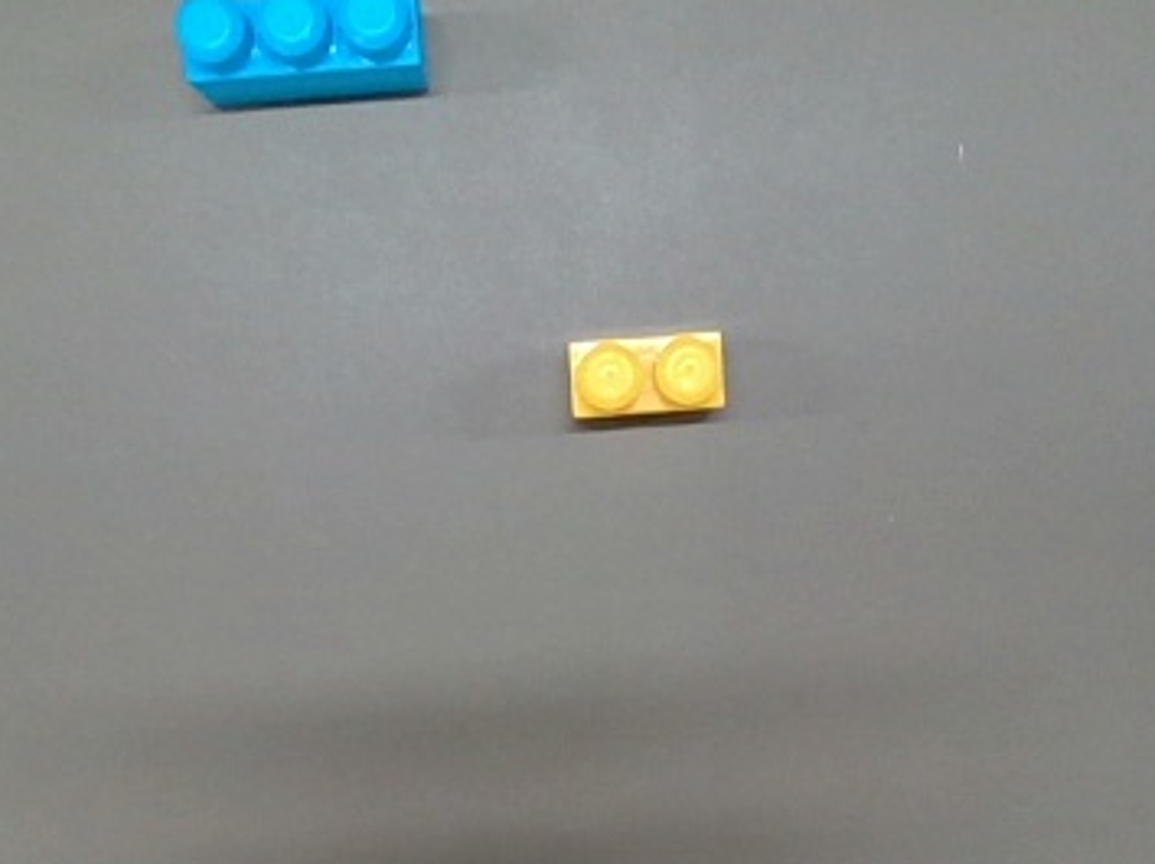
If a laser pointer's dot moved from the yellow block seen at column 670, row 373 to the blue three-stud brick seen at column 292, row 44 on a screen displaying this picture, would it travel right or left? left
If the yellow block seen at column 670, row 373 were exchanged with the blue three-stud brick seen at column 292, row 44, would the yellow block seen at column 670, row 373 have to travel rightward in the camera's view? no
